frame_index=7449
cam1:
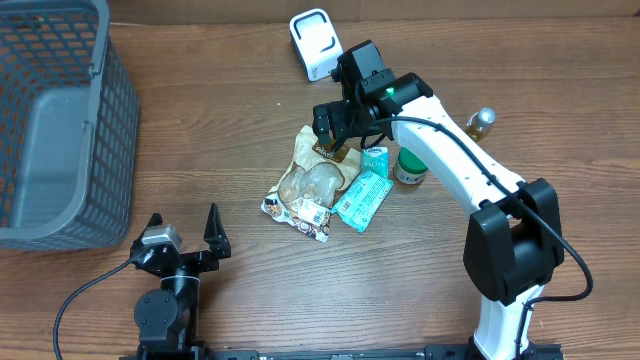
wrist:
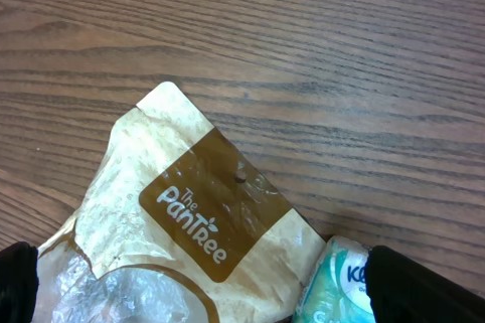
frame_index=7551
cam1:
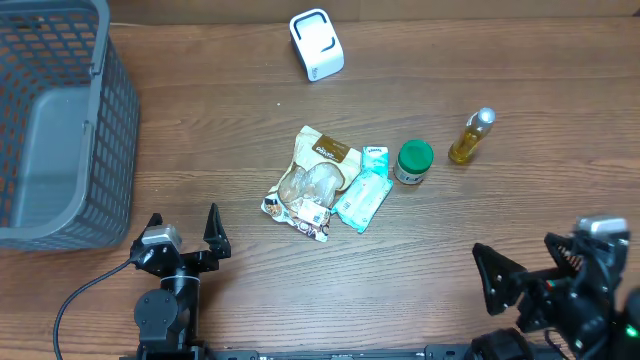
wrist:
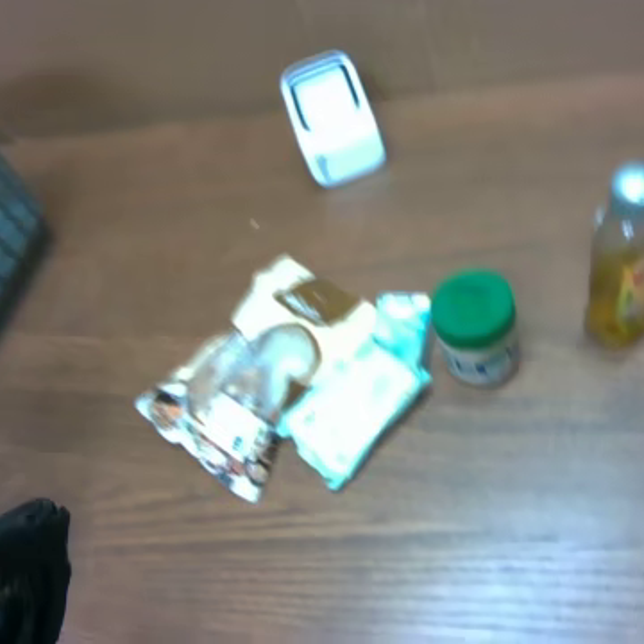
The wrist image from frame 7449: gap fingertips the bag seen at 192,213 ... 10 cm
